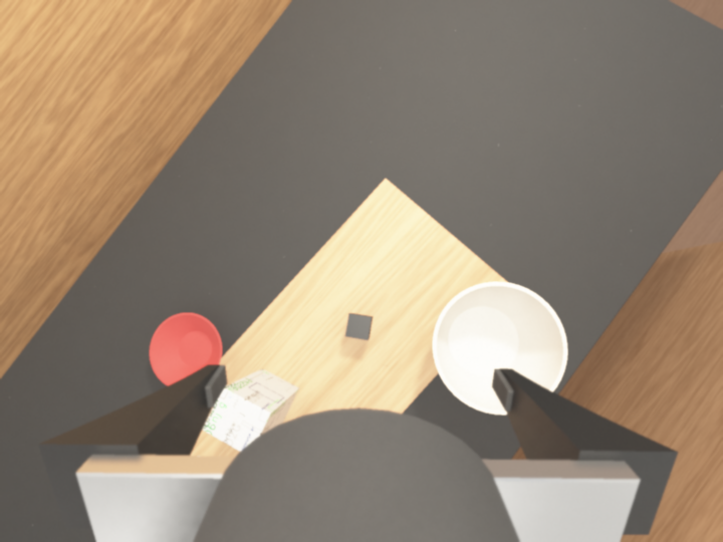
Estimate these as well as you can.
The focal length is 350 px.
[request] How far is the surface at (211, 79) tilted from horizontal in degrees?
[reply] 90°
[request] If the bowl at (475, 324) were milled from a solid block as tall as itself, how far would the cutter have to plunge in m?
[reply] 0.066 meters
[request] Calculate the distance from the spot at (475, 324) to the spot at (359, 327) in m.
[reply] 0.143 meters
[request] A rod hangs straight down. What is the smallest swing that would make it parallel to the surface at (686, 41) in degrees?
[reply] 90°
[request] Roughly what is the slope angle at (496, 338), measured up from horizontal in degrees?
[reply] 0°
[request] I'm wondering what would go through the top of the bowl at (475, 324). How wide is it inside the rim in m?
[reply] 0.129 meters
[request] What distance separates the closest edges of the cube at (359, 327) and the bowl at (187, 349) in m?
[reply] 0.157 meters
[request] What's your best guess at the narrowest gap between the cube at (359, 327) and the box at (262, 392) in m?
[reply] 0.093 meters
